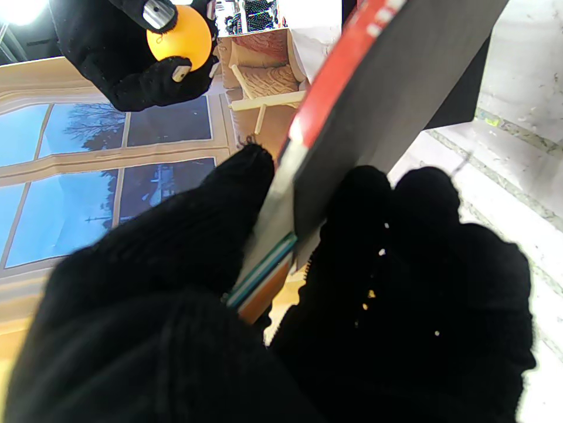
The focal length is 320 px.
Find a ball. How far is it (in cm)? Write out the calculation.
Location: (183, 42)
Endpoints: (161, 59), (205, 22)
Span in the image = √((205 − 161)² + (59 − 22)²) = 57 px
True span ≈ 3.6 cm
Depth = focal length × true span / span in the image = 320 × 3.6 / 57 = 20.2 cm
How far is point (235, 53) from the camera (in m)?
1.066
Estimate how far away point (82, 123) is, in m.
0.874
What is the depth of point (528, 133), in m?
0.227
